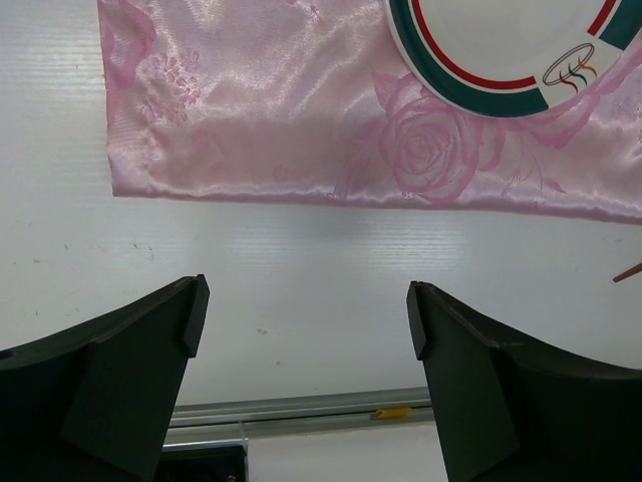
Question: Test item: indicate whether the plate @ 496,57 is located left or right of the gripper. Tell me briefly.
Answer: To line up with the plate @ 496,57, the gripper must shift right.

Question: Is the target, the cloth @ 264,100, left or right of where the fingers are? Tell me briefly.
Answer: Horizontally, the cloth @ 264,100 is offset from the gripper to the left.

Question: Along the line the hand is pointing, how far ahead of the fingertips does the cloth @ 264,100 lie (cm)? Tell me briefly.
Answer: Along the tool axis, the cloth @ 264,100 sits beyond the tool tip by 17.0 cm.

